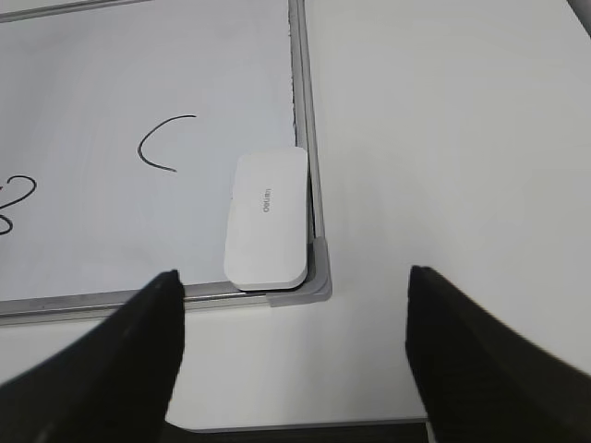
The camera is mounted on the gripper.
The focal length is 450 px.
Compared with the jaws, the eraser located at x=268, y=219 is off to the left.
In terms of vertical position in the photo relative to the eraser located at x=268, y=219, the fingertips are further down.
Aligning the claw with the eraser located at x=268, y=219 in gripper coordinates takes 0.6 in to the left and 2.9 in down.
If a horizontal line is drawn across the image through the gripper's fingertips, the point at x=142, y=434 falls below it.
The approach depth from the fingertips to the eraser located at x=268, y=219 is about 7.8 in.
